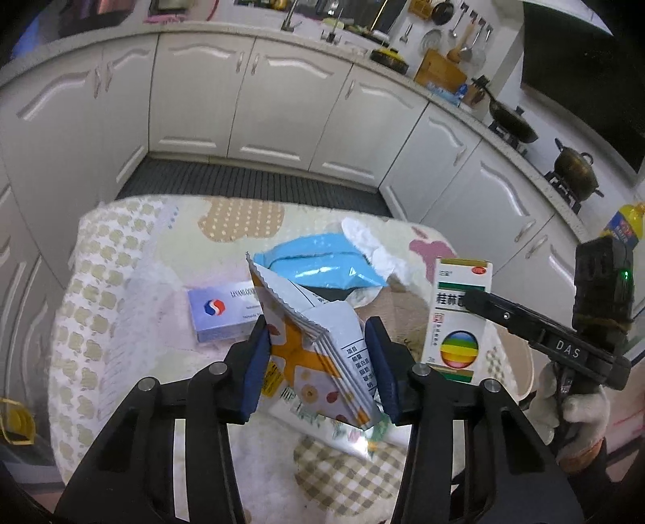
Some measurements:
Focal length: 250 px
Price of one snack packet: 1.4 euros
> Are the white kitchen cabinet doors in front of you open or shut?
The white cabinet doors are shut.
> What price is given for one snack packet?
1.4 euros
> Would you say the shiny blue bag at x=322, y=266 or the wrapper at x=319, y=343 is farther from the camera?
the shiny blue bag
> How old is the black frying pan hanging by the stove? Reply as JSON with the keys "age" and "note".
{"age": null, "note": "The pan's age can't be told from the photo."}
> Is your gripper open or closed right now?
Partly open, around a packet
> Tell me the distance from the viewpoint to the spot at x=166, y=122.
35.7in
